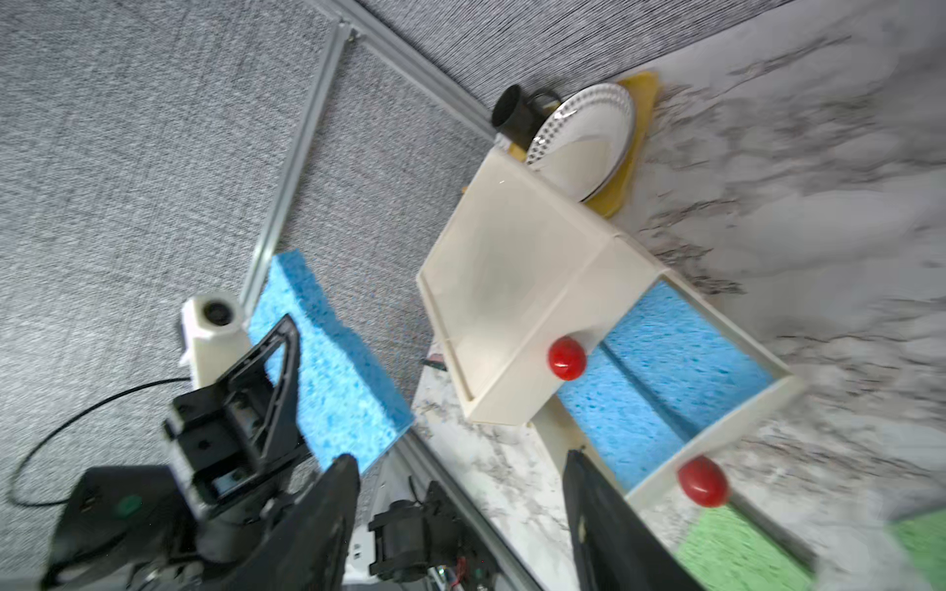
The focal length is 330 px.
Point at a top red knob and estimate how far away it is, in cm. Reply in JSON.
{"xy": [566, 353], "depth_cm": 25.3}
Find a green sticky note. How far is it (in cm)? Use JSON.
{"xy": [727, 555], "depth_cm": 28.1}
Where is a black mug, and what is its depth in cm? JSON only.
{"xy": [520, 114], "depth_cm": 59.2}
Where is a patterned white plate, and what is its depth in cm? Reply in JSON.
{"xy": [579, 146], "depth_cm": 56.2}
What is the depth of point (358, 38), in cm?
67.8
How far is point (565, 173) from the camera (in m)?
0.571
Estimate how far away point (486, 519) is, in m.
0.520
